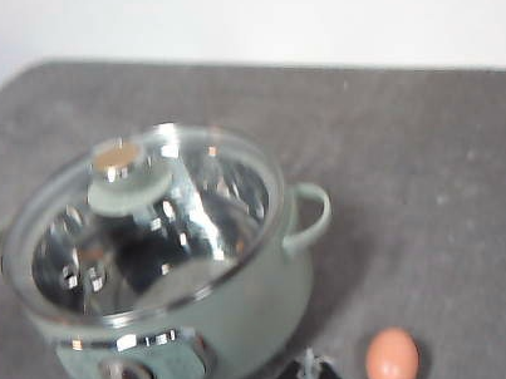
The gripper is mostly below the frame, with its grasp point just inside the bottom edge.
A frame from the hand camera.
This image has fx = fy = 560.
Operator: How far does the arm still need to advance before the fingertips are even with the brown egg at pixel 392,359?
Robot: Approximately 0.277 m
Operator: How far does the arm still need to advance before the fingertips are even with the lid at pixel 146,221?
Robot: Approximately 0.409 m
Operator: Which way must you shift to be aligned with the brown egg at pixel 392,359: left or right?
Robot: Right
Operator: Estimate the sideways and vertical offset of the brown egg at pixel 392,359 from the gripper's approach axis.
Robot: 0.063 m to the right, then 0.162 m down
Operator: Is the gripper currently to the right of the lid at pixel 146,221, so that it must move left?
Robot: Yep
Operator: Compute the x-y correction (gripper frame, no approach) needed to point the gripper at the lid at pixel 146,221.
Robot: 0.161 m to the left, then 0.088 m down
